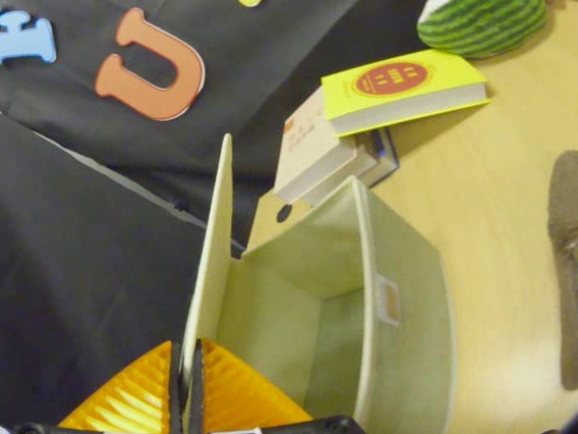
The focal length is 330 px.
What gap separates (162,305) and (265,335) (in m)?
0.666

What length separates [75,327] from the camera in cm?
71.1

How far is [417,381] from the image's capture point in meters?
0.223

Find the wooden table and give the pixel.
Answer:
[485, 188]

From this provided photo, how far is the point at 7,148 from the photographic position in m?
0.729

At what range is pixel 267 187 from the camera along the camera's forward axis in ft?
3.269

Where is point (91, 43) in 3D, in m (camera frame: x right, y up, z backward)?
(-0.480, 0.538, -0.631)

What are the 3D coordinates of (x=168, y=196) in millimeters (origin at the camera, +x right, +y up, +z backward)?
(-406, 81, -1056)

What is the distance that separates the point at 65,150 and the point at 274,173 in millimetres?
707

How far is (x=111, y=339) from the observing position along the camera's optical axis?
766 mm

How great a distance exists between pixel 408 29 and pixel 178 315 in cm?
109.8

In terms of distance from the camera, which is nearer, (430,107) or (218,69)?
(430,107)

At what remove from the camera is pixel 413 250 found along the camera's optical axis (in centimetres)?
31.2

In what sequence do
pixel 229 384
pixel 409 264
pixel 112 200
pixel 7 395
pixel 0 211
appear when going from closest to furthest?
1. pixel 229 384
2. pixel 409 264
3. pixel 7 395
4. pixel 0 211
5. pixel 112 200

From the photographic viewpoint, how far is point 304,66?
27.72 inches

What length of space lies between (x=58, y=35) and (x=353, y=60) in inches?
30.93

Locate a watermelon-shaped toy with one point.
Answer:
(481, 9)

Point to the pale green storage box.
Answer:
(400, 342)

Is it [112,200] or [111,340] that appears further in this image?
[112,200]

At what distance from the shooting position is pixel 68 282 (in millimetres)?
746
